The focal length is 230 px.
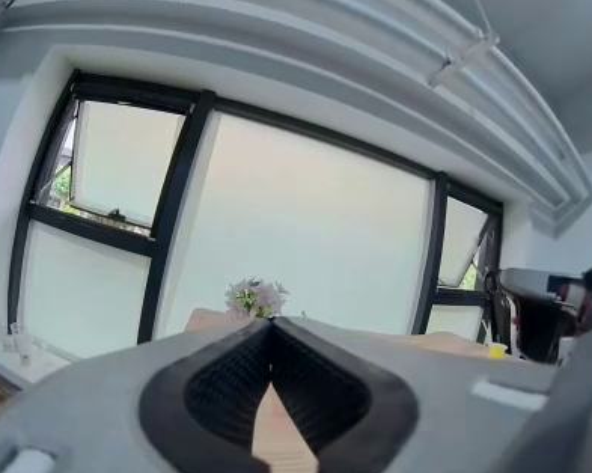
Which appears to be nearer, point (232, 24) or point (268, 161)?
point (232, 24)

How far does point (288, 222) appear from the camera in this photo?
1270 millimetres

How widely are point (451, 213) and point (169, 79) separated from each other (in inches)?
86.42

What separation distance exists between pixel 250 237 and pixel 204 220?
0.875 feet

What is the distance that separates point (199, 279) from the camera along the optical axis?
1.146 meters

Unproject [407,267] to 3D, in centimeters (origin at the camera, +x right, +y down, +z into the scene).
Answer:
(76.3, 22.0, 150.7)

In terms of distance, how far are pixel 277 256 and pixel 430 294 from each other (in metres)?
1.075

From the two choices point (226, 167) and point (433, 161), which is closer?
point (226, 167)

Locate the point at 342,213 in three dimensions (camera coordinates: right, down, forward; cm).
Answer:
(28.2, -13.8, 136.1)

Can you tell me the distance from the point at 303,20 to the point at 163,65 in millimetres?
700

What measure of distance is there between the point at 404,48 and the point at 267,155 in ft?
2.877

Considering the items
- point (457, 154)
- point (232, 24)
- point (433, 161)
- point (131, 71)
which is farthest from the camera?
point (433, 161)

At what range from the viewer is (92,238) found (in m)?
0.913

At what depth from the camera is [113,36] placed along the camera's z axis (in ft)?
2.141

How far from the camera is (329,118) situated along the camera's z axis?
45.34 inches

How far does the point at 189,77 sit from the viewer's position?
3.002 ft

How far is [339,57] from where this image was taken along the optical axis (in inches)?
37.29

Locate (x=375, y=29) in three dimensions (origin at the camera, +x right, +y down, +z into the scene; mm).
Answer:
(354, -837, 701)

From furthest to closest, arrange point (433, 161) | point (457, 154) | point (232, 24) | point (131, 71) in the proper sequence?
point (433, 161) > point (457, 154) > point (131, 71) > point (232, 24)

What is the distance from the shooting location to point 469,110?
107.7 centimetres

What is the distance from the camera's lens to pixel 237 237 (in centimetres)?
119.5

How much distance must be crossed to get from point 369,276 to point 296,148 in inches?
35.85

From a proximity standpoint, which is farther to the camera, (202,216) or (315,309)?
(315,309)
